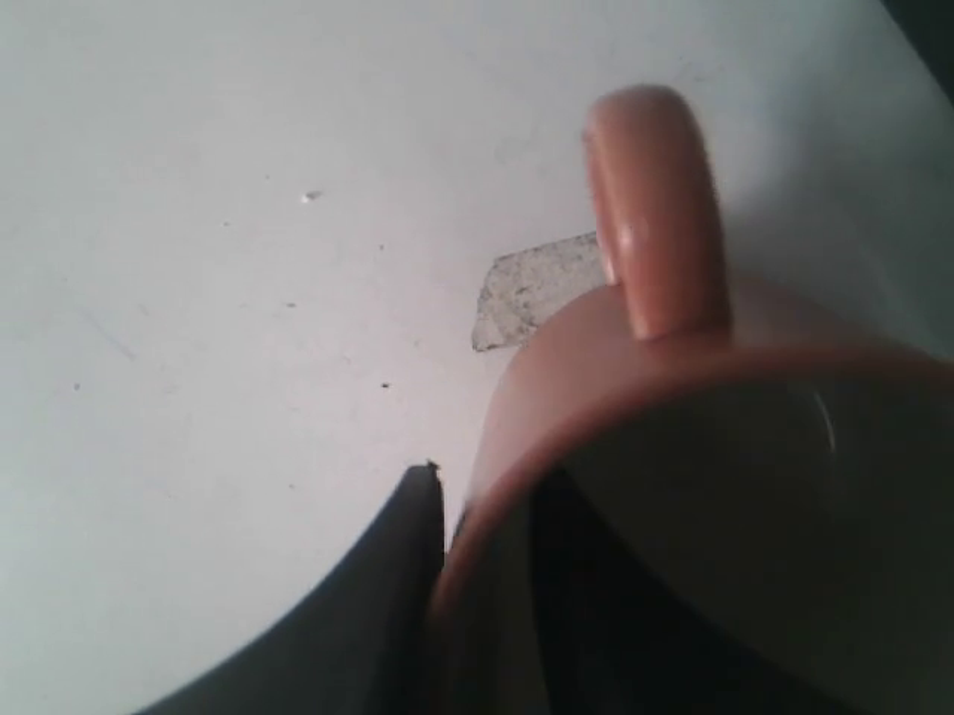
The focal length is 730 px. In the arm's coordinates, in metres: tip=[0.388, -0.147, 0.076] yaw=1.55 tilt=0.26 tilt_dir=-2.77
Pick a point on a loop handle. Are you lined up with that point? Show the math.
Loop handle: at (656, 209)
Going straight down, the gripper lands at: (500, 449)
Gap right in the picture ≈ 0.022 m
Gap up in the picture ≈ 0.049 m
Picture right, in the arm's axes = (cos(yaw), sin(yaw)) = (cos(1.55), sin(1.55)) = (0.021, 1.000)
Picture up, in the arm's axes = (-sin(yaw), cos(yaw)) = (-1.000, 0.021)
Move = gap right × picture right + gap up × picture up = 0.022 × (0.021, 1.000) + 0.049 × (-1.000, 0.021) = (-0.049, 0.023) m
Target = tip + move = (0.388, -0.147) + (-0.049, 0.023) = (0.339, -0.124) m
Length of the move = √((-0.049)² + 0.023²) = 0.054 m
Lined up (within 0.02 m)? 0.054 ≥ 0.02, so no
